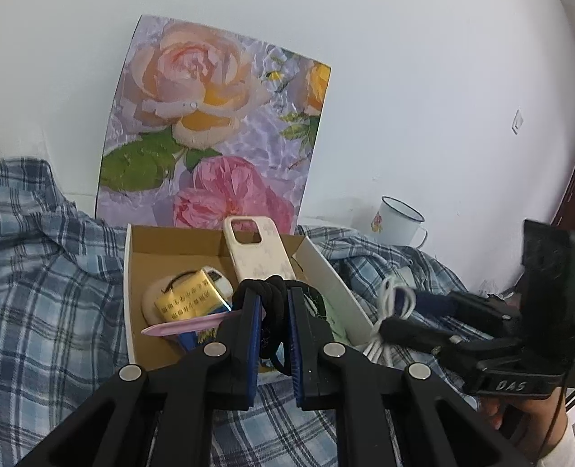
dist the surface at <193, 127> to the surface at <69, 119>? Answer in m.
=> ~0.208 metres
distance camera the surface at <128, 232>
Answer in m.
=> The surface at <128, 232> sits about 0.258 metres away.
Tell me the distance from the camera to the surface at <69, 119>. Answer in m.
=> 0.294 metres from the camera.
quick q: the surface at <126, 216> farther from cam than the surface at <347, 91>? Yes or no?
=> no
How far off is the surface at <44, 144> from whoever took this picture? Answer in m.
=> I'd say 0.291 metres.
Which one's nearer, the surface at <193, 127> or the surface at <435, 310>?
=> Closer: the surface at <435, 310>
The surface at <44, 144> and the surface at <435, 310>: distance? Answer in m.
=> I get 0.549 metres.
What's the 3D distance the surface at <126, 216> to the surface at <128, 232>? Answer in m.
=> Straight line: 0.084 metres.
